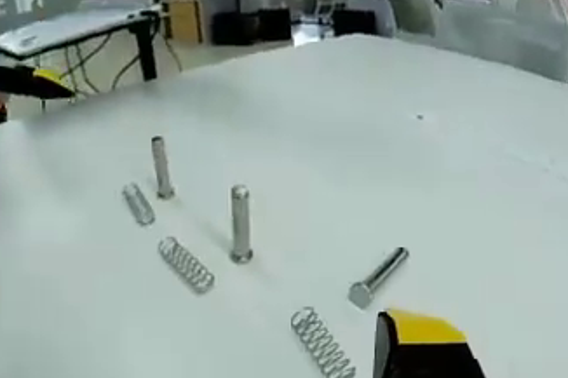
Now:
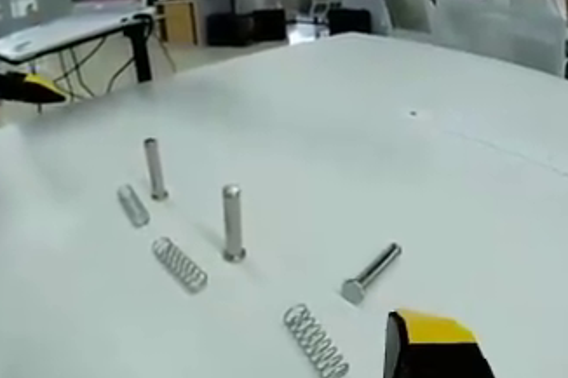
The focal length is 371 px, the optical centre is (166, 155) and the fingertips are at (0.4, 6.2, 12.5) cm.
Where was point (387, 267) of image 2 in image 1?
[395, 271]
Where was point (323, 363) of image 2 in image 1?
[330, 366]
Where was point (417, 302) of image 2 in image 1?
[412, 304]
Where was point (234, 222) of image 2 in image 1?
[242, 223]
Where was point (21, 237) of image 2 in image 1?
[28, 235]
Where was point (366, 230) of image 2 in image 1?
[374, 232]
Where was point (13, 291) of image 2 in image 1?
[19, 288]
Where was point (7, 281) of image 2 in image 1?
[13, 278]
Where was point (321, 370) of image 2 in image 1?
[328, 373]
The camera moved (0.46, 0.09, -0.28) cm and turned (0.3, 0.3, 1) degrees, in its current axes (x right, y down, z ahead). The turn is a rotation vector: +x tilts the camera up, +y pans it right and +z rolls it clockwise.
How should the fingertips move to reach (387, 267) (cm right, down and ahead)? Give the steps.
In image 1: (395, 271)
Lens distortion: too large to triangulate
Depth: about 21.8 cm
Right of the camera: about 15.5 cm
Down from the camera: about 7.8 cm
Offset = (right, down, depth) - fingertips = (15.5, 7.8, 21.8) - (0.4, 6.2, 12.5) = (15.1, 1.6, 9.3) cm
Between the fingers? no
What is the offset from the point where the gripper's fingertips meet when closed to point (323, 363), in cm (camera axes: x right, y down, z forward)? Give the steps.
In image 1: (330, 366)
Lens distortion: too large to triangulate
Depth: about 16.7 cm
Right of the camera: about 8.6 cm
Down from the camera: about 11.4 cm
Offset = (right, down, depth) - fingertips = (8.6, 11.4, 16.7) - (0.4, 6.2, 12.5) = (8.2, 5.2, 4.2) cm
Between the fingers? no
